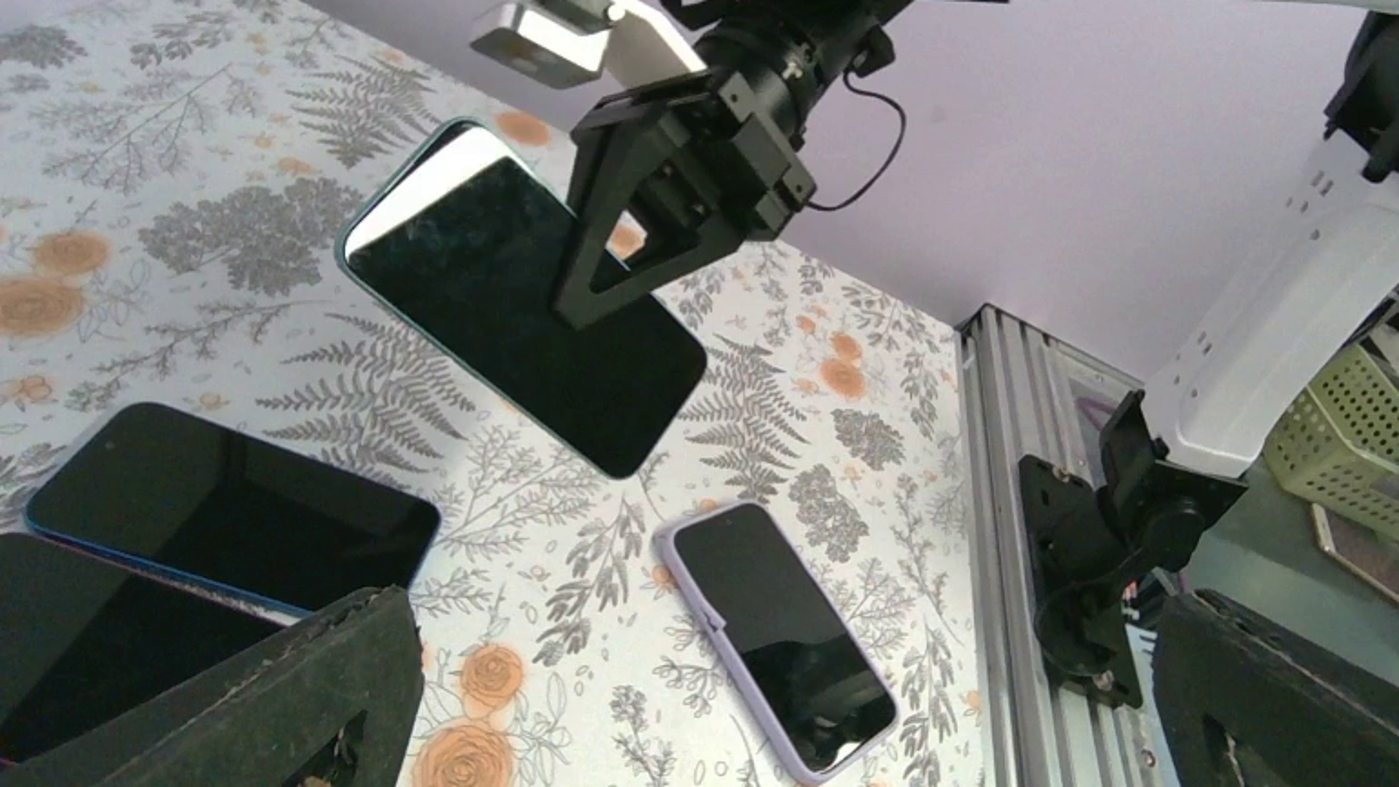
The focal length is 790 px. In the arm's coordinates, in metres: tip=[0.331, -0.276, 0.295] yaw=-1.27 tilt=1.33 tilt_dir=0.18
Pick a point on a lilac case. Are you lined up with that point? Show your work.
Lilac case: at (709, 618)
Going straight down, the gripper lands: below the image
Offset right in the image ~ 0.085 m
Offset up in the image ~ 0.172 m
Image right, in the arm's axes = (cos(yaw), sin(yaw)) = (cos(-1.27), sin(-1.27)) = (0.296, -0.955)
Image up, in the arm's axes = (-sin(yaw), cos(yaw)) = (0.955, 0.296)
Move = offset right * image right + offset up * image up = 0.085 * (0.296, -0.955) + 0.172 * (0.955, 0.296) = (0.189, -0.030) m
Goal = tip + move = (0.331, -0.276) + (0.189, -0.030) = (0.520, -0.306) m
Length of the move = sqrt(0.189**2 + (-0.030)**2) = 0.191 m
Lined up (within 0.02 m)? 0.191 >= 0.02, so no
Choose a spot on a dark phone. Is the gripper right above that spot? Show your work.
Dark phone: at (184, 497)
Going straight down, the gripper lands: below the image
Offset right in the image ~ -0.162 m
Offset up in the image ~ 0.162 m
Image right, in the arm's axes = (cos(yaw), sin(yaw)) = (cos(-1.27), sin(-1.27)) = (0.296, -0.955)
Image up, in the arm's axes = (-sin(yaw), cos(yaw)) = (0.955, 0.296)
Move = offset right * image right + offset up * image up = -0.162 * (0.296, -0.955) + 0.162 * (0.955, 0.296) = (0.107, 0.203) m
Goal = tip + move = (0.331, -0.276) + (0.107, 0.203) = (0.438, -0.073) m
Length of the move = sqrt(0.107**2 + 0.203**2) = 0.229 m
Lined up (within 0.02 m)? 0.229 >= 0.02, so no
